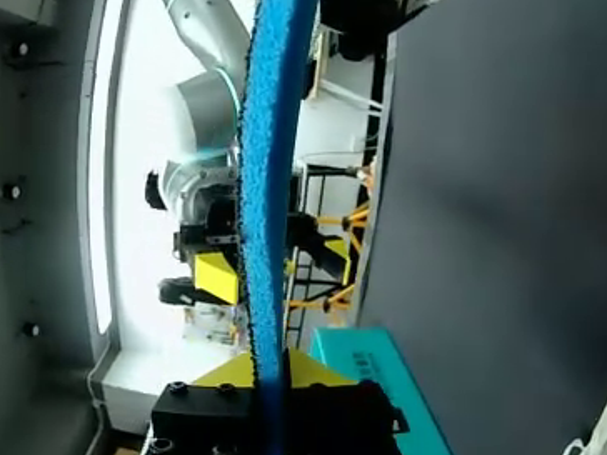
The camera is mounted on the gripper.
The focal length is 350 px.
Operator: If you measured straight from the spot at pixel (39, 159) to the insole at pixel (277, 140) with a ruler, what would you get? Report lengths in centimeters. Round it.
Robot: approx. 342 cm
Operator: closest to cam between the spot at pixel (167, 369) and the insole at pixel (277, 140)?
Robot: the insole at pixel (277, 140)
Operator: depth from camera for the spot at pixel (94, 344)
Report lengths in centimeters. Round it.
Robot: approx. 306 cm
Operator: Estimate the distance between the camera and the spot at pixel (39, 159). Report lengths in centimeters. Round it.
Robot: approx. 247 cm
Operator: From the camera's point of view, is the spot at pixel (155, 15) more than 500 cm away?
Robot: no
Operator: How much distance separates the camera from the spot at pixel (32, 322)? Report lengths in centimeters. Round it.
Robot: approx. 271 cm
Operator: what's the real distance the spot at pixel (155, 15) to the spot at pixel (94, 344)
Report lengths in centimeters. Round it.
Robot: approx. 333 cm
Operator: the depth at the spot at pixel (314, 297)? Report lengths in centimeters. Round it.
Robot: approx. 333 cm
